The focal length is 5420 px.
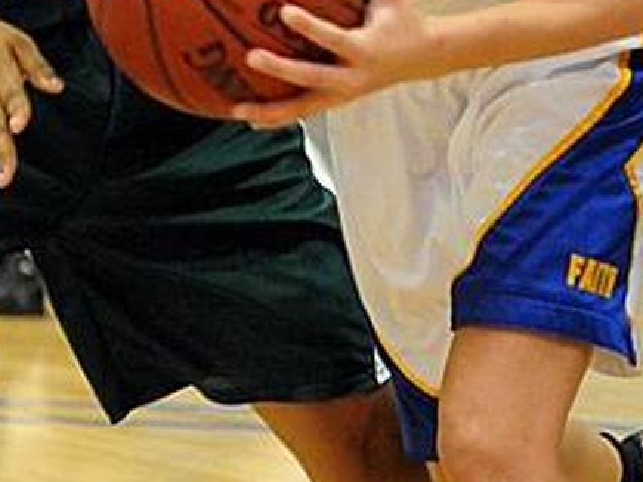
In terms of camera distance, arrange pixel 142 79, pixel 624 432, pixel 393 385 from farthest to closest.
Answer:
1. pixel 624 432
2. pixel 393 385
3. pixel 142 79

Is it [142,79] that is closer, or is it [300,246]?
[142,79]

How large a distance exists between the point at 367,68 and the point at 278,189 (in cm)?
217

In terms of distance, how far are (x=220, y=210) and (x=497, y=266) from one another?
1073 millimetres

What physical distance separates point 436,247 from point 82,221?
73cm

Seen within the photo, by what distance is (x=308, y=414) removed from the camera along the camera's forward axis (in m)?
6.92

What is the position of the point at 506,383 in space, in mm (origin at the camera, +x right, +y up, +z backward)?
(199, -154, -5832)

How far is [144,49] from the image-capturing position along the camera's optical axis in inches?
198

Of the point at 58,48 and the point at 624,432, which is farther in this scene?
the point at 624,432

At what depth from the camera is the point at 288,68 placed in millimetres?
4803

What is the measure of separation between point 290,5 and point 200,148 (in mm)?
2133

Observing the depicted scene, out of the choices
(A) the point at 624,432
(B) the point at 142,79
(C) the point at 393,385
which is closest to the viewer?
(B) the point at 142,79

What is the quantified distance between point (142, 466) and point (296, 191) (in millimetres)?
3078

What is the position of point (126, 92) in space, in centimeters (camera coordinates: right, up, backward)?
(-25, 19, -684)

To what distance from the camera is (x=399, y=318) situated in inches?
251

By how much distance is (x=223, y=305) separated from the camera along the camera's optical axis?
273 inches

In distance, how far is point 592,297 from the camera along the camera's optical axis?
5924 millimetres

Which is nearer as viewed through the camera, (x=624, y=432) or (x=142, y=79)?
(x=142, y=79)

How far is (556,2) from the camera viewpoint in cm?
528

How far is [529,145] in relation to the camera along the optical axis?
5990mm

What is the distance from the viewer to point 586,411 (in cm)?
1149

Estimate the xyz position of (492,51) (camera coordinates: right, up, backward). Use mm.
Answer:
(163, 181, -5157)

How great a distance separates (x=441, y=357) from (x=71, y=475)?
355 centimetres
